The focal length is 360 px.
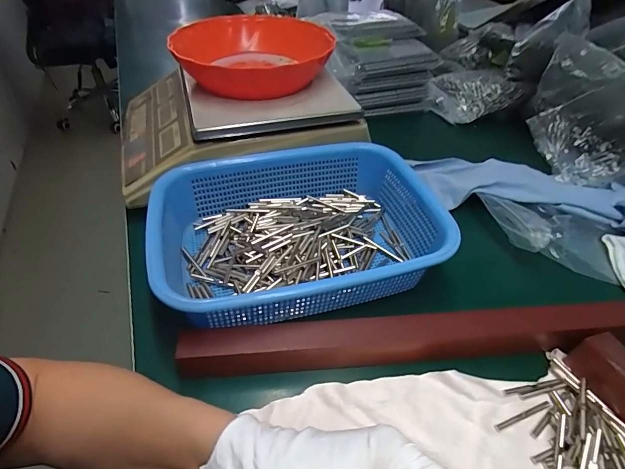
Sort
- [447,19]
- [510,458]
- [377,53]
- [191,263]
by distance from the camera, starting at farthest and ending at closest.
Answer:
[447,19] → [377,53] → [191,263] → [510,458]

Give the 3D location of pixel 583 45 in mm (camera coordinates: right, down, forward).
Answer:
(404, -283, 554)

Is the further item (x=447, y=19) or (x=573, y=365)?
(x=447, y=19)

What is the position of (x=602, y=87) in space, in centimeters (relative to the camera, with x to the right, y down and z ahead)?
(40.6, -20.6, 52.0)

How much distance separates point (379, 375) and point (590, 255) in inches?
11.89

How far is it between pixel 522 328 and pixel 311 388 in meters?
0.190

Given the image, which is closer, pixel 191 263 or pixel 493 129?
pixel 191 263

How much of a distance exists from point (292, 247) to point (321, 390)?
0.483 feet

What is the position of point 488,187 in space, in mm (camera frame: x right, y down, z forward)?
(221, -59, 464)

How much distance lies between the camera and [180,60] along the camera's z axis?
0.400 metres

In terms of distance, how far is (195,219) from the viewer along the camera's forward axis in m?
0.434

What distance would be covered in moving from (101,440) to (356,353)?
19.4 centimetres

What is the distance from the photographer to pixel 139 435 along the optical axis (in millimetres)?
223

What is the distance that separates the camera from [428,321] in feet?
1.036

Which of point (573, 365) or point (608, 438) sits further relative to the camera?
point (573, 365)

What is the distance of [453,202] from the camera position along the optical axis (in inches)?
18.19

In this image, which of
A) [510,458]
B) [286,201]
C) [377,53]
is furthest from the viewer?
[377,53]

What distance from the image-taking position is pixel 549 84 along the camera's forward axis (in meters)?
0.590

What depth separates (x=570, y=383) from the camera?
12.07 inches

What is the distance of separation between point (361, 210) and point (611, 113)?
1.347 feet

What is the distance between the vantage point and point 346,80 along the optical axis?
0.585 metres

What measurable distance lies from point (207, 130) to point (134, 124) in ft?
0.602

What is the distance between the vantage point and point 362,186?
480 mm
